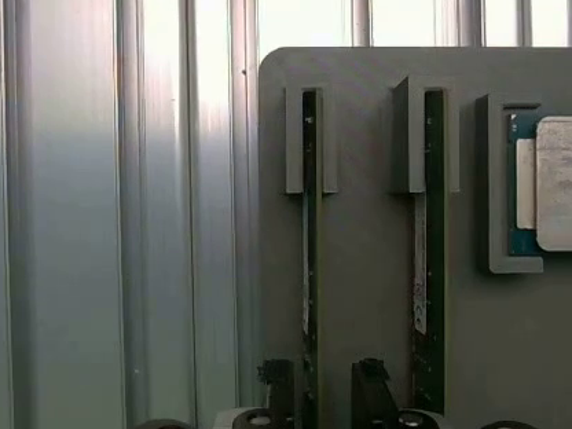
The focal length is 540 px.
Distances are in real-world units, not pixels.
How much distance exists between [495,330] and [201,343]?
10.0cm

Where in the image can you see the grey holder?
[371,270]

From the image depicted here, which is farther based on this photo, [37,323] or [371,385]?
[37,323]

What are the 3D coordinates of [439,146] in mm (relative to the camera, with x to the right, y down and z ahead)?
(45, -20, 156)

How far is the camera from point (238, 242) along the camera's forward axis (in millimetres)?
190

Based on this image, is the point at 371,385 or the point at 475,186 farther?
the point at 475,186

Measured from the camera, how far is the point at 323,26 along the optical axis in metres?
0.186

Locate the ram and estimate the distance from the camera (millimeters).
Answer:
(311, 256), 165 millimeters

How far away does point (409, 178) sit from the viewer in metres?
0.161

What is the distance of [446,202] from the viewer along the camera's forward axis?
0.506 feet

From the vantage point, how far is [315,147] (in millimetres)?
158

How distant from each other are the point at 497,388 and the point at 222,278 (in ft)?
0.330

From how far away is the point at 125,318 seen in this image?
0.190 m

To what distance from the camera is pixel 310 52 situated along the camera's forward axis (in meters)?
0.181

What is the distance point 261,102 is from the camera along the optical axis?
18.2 cm

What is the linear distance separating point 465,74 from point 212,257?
10.6 centimetres

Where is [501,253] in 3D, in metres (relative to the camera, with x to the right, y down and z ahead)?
(0.068, 0.012, 0.172)
